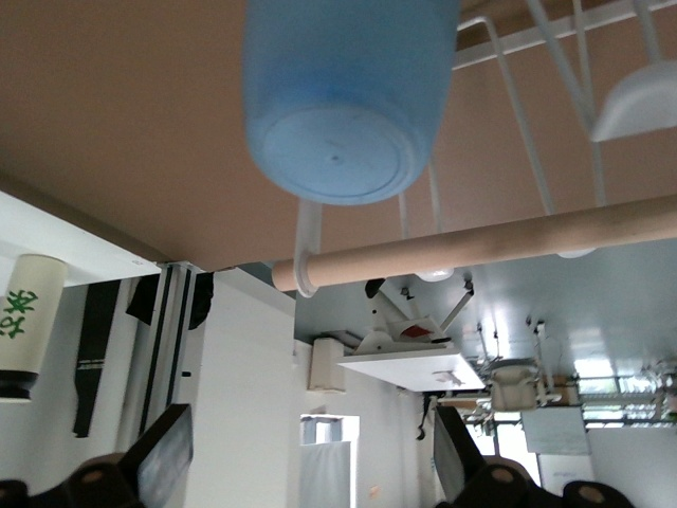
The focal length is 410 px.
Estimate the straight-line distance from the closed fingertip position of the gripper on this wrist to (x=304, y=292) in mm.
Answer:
49

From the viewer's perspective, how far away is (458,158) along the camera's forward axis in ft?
1.25

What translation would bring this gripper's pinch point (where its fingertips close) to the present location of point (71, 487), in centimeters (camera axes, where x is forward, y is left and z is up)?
(-6.4, 5.6, 0.6)

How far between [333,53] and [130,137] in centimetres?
31.9

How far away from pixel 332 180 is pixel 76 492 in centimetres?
10.5

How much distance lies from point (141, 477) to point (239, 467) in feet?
7.01

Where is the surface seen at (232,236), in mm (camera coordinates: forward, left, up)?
(543, 145, 29)

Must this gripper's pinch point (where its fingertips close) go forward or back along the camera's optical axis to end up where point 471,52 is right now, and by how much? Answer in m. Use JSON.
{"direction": "forward", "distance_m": 0.098}

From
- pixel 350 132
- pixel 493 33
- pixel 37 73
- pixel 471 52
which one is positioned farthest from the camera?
pixel 37 73

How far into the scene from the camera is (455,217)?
0.48 meters

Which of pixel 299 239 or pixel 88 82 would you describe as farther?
pixel 88 82

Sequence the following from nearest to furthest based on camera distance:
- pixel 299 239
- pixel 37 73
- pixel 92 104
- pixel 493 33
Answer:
pixel 299 239, pixel 493 33, pixel 37 73, pixel 92 104

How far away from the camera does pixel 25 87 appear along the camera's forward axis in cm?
30.5

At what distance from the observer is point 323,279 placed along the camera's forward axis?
0.17 metres

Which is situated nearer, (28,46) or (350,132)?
(350,132)

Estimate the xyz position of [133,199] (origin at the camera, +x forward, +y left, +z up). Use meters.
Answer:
(0.456, 0.233, 0.066)

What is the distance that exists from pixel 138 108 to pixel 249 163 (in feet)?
0.34

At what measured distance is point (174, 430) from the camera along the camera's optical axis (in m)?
0.13

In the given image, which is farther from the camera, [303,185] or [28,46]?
[28,46]

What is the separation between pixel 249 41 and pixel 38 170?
0.40 m

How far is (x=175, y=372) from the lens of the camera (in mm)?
597

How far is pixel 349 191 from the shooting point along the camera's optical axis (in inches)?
5.09

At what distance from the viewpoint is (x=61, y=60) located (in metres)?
0.28

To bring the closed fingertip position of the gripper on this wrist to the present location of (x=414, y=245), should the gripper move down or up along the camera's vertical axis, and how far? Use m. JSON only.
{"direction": "up", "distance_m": 0.068}

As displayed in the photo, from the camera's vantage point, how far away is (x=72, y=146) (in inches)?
14.61

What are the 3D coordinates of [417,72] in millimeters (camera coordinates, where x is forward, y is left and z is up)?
(109, -20, 50)

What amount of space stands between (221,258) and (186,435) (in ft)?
1.61
